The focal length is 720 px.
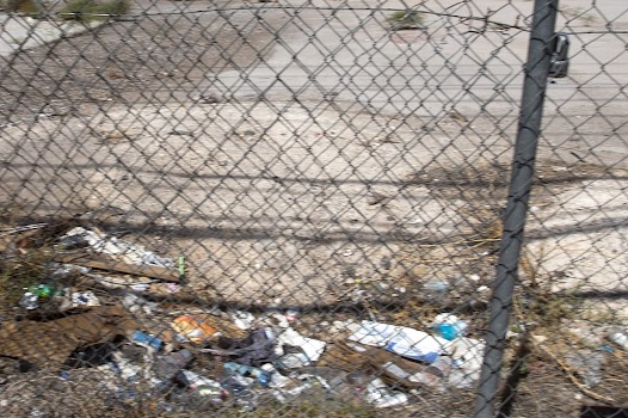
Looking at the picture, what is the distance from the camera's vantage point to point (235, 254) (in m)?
4.24

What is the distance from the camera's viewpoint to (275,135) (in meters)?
6.34

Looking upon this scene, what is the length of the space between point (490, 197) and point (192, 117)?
3.11 metres

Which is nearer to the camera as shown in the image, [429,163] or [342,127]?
[429,163]

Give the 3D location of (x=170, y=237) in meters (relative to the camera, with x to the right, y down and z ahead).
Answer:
(-0.91, 0.17, 4.42)

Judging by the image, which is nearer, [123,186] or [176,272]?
[176,272]

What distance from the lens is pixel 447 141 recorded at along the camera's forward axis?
6.39 meters

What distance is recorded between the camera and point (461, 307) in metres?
3.68

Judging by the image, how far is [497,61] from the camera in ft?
34.2

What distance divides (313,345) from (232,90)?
14.4ft

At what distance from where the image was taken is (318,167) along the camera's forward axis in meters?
5.57

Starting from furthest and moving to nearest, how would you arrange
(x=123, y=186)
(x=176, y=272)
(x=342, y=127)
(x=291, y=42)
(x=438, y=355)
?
(x=291, y=42) > (x=342, y=127) > (x=123, y=186) > (x=176, y=272) > (x=438, y=355)

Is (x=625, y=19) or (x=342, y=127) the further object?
(x=625, y=19)

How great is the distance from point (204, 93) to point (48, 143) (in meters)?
2.47

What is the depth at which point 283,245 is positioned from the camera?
4315mm

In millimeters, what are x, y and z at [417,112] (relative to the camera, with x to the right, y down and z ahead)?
(1014, -993, 7356)

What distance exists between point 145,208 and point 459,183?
2.21 meters

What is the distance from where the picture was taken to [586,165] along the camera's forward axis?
5.55m

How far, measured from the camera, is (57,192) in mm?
4969

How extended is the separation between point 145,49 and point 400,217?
238 inches

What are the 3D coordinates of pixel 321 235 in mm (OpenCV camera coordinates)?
(29, 154, 4487)

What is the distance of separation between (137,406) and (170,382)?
0.30 m

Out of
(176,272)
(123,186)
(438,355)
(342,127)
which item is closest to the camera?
(438,355)
